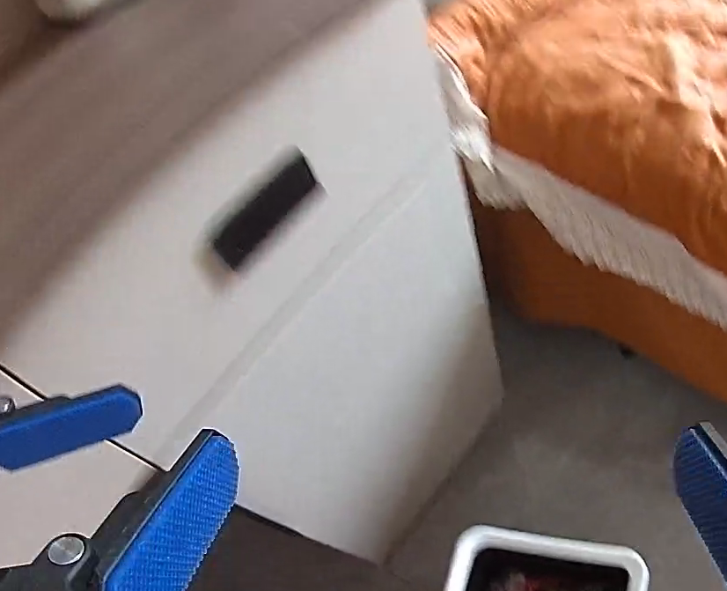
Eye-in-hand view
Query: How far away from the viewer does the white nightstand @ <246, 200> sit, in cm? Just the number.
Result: 29.4
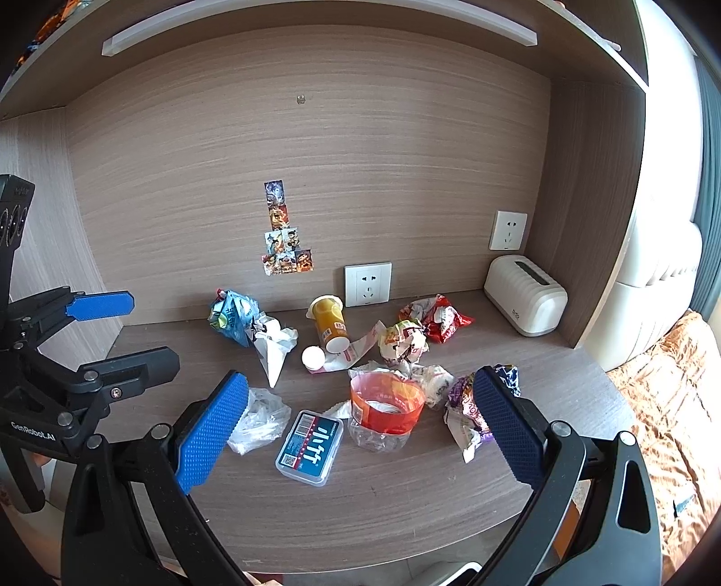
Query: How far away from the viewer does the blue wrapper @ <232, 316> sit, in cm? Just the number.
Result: 41.1
